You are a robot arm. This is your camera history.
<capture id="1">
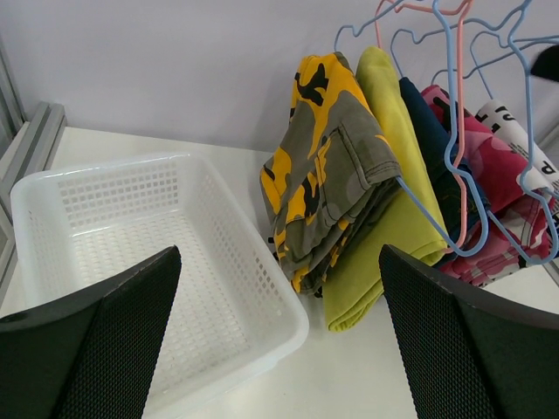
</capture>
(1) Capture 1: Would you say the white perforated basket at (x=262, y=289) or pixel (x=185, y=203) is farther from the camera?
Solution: pixel (x=185, y=203)
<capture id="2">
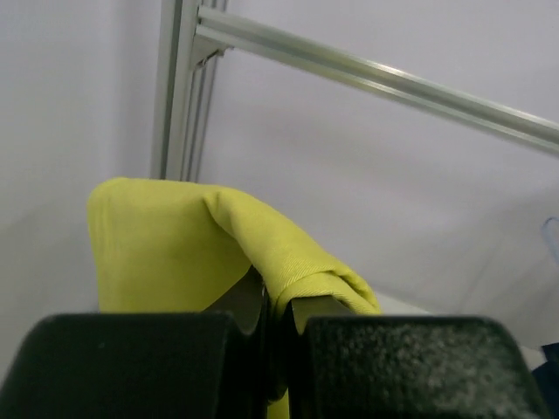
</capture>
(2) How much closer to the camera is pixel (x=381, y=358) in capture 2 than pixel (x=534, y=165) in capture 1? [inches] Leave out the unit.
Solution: 15.9
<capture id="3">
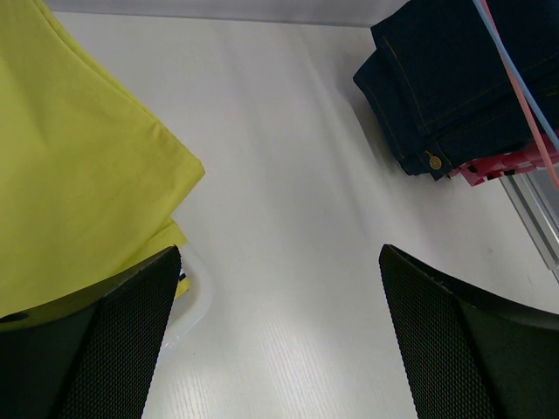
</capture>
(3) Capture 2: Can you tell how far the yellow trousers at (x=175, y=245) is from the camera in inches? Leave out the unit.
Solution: 5.8
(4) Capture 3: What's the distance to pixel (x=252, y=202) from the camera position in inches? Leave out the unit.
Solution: 18.5
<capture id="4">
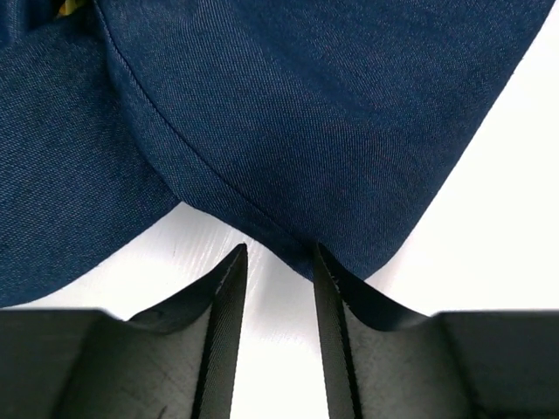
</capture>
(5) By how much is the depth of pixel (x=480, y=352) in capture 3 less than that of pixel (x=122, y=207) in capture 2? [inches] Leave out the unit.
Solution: 3.2
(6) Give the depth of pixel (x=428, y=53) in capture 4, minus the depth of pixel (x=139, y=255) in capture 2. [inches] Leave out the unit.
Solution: -1.0
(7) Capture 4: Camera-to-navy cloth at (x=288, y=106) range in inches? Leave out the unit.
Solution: 4.8
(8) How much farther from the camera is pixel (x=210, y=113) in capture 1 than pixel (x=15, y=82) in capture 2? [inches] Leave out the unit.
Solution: 15.8
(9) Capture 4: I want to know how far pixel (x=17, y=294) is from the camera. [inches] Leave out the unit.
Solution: 4.7
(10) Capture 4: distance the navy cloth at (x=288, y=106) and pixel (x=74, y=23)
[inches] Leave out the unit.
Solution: 3.5
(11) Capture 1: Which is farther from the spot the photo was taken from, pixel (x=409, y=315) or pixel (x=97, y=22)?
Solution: pixel (x=97, y=22)
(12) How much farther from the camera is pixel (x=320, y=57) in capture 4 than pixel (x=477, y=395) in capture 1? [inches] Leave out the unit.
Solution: 2.0
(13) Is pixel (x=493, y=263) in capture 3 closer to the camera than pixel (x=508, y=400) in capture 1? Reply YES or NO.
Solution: NO
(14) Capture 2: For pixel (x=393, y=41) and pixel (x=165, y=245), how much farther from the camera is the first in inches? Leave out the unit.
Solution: 16.9
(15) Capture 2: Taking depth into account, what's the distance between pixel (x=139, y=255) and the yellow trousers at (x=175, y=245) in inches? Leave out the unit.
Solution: 0.9
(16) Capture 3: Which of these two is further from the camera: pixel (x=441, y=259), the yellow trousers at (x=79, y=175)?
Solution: pixel (x=441, y=259)
